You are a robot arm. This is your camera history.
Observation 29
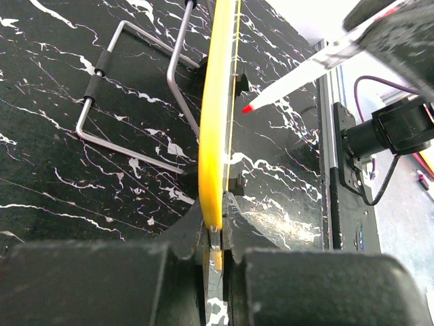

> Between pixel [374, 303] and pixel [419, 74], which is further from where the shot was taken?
Pixel [419, 74]
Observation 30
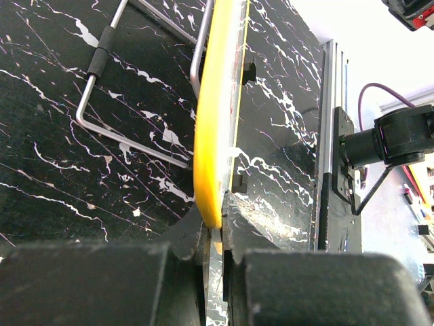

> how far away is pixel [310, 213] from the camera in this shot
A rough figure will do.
Approximately 39 cm
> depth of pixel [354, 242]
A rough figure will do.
Approximately 46 cm
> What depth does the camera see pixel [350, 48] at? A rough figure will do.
Approximately 67 cm
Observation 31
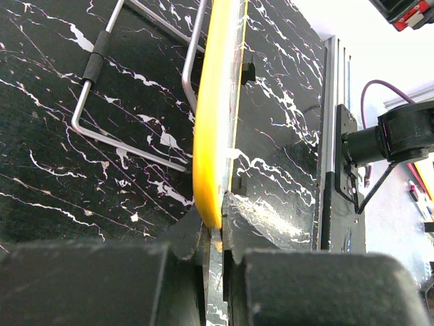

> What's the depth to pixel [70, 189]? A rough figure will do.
Approximately 19 cm
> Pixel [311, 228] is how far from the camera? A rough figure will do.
Approximately 38 cm
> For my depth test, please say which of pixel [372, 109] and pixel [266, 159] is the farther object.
Pixel [372, 109]
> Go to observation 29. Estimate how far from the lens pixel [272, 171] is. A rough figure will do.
Approximately 36 cm
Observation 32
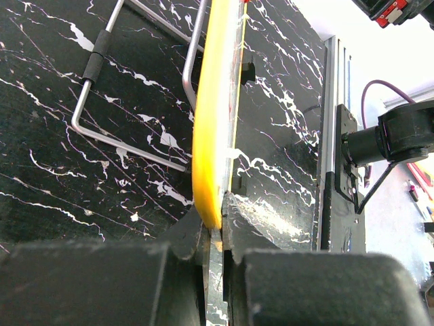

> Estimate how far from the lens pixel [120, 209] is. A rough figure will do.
Approximately 21 cm
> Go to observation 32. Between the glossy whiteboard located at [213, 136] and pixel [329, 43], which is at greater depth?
Pixel [329, 43]
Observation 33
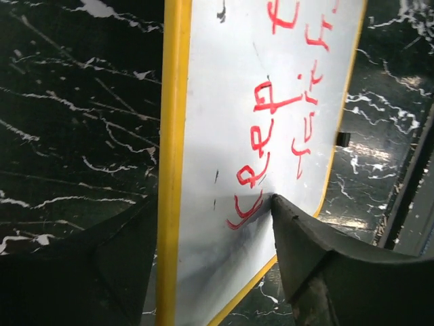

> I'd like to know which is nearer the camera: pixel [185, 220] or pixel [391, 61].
Pixel [185, 220]
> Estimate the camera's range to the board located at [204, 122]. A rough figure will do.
Approximately 8 cm
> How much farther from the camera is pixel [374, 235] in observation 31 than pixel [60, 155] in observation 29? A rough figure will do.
30 cm
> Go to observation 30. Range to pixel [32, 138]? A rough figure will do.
Approximately 18 cm
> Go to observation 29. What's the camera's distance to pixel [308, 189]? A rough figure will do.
Approximately 40 cm
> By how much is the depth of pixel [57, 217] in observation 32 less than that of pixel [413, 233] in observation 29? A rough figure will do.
40 cm
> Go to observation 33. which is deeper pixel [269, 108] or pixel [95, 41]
Pixel [95, 41]
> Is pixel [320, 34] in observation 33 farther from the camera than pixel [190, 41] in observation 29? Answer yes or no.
No
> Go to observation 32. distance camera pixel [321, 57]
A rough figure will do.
Approximately 55 cm
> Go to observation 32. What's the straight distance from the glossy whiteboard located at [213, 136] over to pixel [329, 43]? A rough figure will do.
Approximately 68 cm
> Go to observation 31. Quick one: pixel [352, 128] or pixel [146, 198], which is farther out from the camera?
Pixel [352, 128]
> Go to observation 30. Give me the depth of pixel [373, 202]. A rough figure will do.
Approximately 57 cm
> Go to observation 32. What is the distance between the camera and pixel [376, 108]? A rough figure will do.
Approximately 71 cm
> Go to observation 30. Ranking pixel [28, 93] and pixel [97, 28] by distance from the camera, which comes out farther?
Pixel [97, 28]
